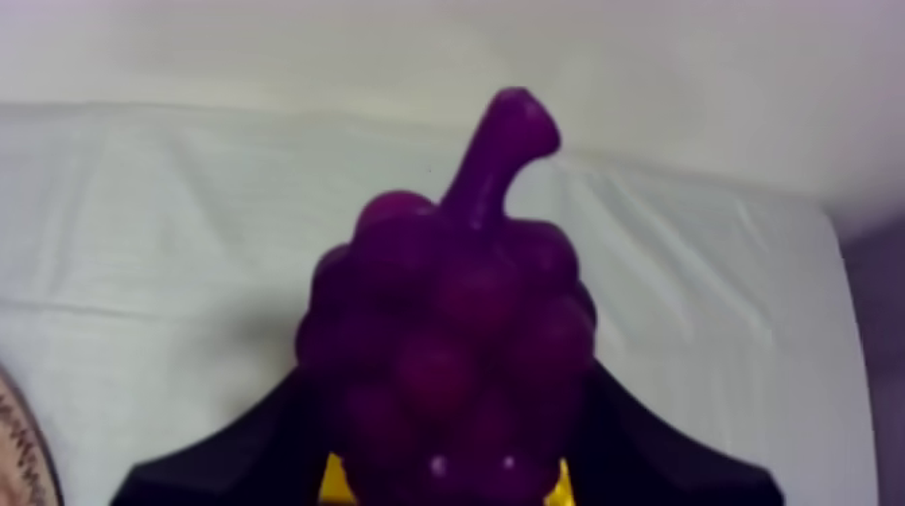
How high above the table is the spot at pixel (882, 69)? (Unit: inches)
8.8
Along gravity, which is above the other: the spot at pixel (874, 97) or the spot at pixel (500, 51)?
spot at pixel (874, 97)
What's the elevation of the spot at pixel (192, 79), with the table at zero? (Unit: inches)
1.0
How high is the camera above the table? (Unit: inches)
15.6
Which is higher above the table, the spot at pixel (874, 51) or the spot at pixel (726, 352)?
spot at pixel (874, 51)
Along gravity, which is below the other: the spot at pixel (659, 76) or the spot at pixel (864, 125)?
spot at pixel (659, 76)
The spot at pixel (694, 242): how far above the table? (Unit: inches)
0.0
